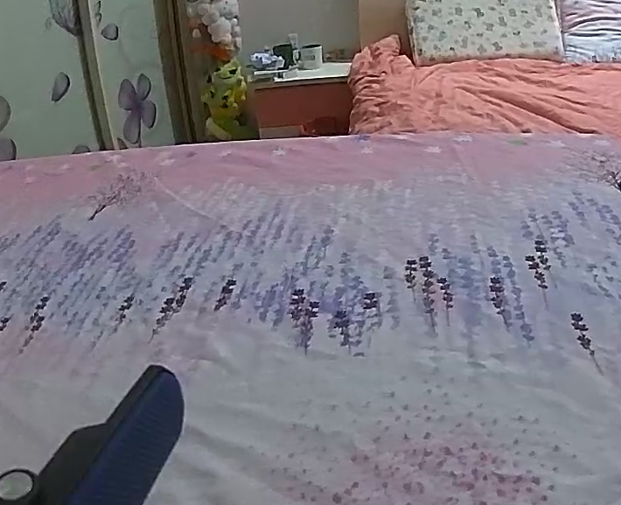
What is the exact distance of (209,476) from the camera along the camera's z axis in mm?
266

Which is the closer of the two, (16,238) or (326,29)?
(16,238)

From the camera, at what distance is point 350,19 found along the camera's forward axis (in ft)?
7.502

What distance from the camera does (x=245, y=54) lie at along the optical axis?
94.61 inches

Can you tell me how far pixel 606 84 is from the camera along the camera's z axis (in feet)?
5.486

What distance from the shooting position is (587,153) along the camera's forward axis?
0.564 metres

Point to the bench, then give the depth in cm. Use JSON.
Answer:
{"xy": [322, 336], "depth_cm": 35.5}

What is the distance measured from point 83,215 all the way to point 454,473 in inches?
18.52

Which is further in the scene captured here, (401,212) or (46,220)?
(46,220)

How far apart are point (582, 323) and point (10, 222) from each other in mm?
601

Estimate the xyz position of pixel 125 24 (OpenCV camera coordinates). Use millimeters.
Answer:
(-742, -852, 1855)

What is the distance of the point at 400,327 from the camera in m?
0.352

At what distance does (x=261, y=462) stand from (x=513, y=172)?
40.6 centimetres

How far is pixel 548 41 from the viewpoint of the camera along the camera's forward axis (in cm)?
196.6

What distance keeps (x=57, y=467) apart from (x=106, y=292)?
1.198 feet

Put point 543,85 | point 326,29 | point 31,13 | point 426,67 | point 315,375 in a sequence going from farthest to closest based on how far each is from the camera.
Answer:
point 326,29, point 426,67, point 543,85, point 31,13, point 315,375

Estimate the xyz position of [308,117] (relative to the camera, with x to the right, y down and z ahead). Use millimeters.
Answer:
(-17, -560, 2202)

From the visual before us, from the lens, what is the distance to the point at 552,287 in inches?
14.32
